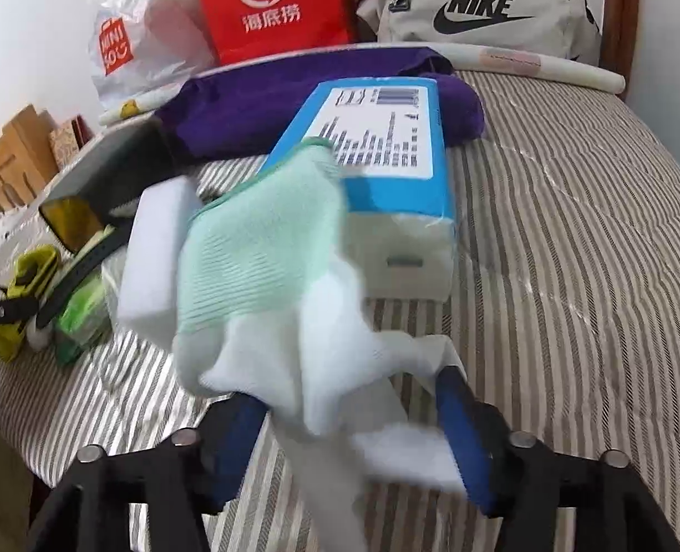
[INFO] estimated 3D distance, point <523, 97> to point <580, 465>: 39 centimetres
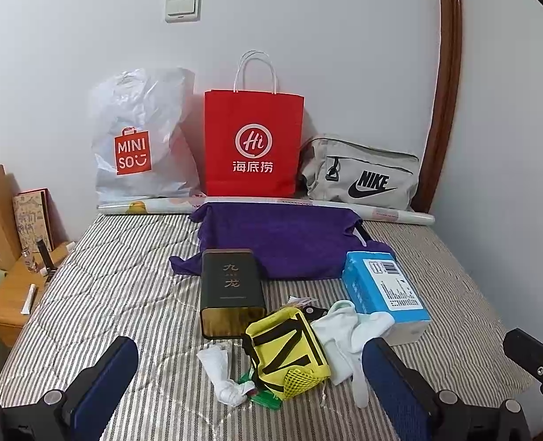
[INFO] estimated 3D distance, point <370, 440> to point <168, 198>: 59 centimetres
